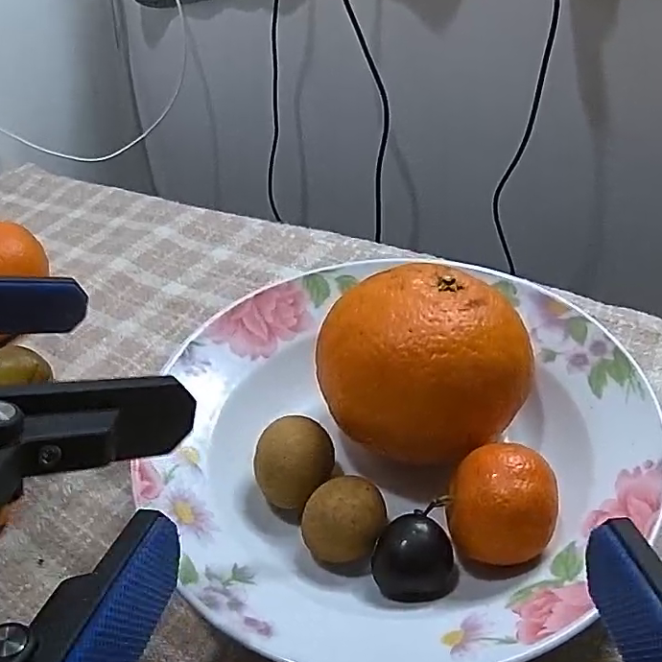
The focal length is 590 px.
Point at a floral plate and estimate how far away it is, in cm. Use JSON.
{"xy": [248, 573], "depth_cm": 16.4}
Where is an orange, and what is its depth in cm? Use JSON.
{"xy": [424, 357], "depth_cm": 17.8}
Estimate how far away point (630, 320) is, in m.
0.28
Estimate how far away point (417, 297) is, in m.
0.19
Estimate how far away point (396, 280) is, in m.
0.20
